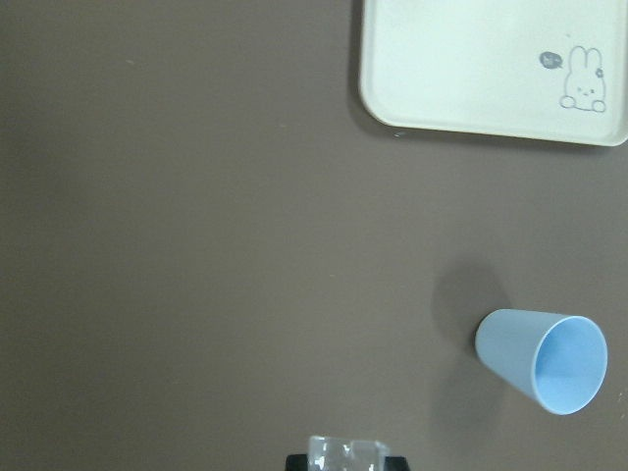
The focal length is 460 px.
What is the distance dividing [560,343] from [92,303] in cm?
38.7

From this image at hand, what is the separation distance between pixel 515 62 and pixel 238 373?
374 millimetres

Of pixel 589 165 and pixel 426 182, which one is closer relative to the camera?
pixel 426 182

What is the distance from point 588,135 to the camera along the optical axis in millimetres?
455

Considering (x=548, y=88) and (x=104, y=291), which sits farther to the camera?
(x=548, y=88)

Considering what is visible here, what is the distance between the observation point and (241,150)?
13.85 inches

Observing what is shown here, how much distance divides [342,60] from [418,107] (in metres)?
0.078

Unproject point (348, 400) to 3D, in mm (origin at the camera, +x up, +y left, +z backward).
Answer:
(-140, -30, -390)

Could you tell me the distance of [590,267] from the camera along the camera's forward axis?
467 mm

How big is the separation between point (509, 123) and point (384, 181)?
0.141 m

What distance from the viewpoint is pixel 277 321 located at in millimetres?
367

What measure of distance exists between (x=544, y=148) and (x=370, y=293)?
226 mm

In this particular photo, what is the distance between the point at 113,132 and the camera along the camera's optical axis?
32.3 cm

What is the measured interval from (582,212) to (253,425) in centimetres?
37.8

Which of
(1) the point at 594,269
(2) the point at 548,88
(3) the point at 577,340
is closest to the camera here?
(3) the point at 577,340

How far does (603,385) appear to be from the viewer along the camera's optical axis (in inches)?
18.94

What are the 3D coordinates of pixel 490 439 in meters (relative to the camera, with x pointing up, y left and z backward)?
(-0.194, -0.170, -0.438)

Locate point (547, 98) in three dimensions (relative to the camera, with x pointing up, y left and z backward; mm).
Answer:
(134, -225, -438)

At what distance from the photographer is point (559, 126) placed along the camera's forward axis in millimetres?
444

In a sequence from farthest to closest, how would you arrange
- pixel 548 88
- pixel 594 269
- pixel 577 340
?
pixel 594 269
pixel 548 88
pixel 577 340

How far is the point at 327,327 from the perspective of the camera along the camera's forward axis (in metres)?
0.381

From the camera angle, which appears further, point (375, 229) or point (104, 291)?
point (375, 229)

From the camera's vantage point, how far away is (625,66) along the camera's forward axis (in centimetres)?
46.8
